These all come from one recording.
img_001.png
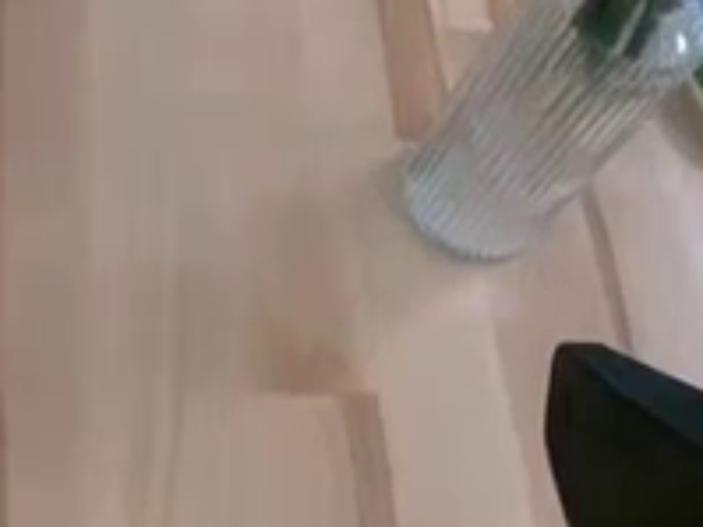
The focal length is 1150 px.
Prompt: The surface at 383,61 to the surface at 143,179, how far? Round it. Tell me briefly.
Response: They're about 0.11 m apart.

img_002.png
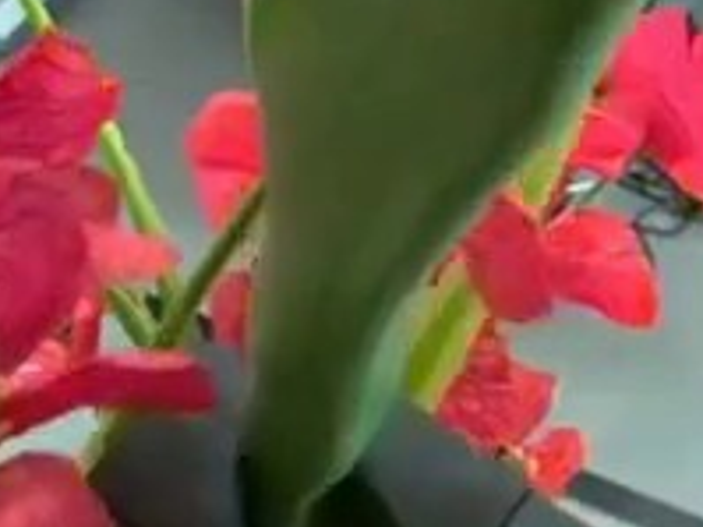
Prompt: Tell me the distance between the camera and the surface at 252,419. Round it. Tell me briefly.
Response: I'd estimate 0.09 m.

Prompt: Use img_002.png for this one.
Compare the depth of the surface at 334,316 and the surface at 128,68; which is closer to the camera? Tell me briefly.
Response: The surface at 334,316, I think.

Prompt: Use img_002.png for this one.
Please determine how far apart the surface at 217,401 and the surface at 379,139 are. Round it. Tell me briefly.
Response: approx 0.03 m

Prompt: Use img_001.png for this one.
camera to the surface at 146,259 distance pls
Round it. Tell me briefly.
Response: About 0.37 m.

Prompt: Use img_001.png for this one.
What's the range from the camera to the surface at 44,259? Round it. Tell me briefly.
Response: The depth is 0.35 m.

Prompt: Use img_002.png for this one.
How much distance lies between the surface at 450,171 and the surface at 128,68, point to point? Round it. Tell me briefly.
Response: Straight line: 2.30 m.

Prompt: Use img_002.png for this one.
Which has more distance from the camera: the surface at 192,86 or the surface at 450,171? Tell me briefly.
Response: The surface at 192,86 is further.

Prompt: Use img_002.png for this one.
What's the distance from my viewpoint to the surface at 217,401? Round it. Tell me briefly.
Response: Depth: 0.09 m.

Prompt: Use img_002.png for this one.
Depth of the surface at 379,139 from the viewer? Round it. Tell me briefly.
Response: Depth: 0.07 m.

